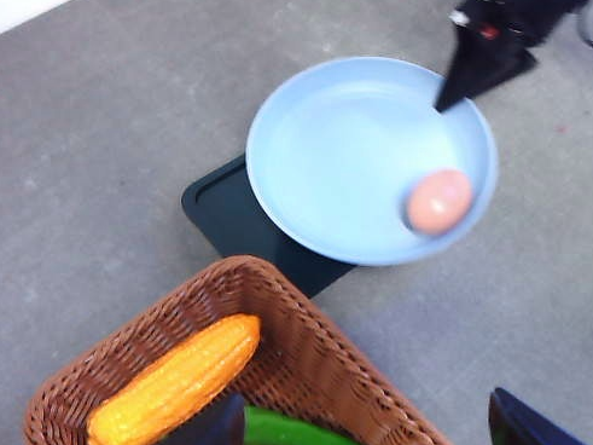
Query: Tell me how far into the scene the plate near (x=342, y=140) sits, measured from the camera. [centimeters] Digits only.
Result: 52.9
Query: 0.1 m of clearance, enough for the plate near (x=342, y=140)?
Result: nope
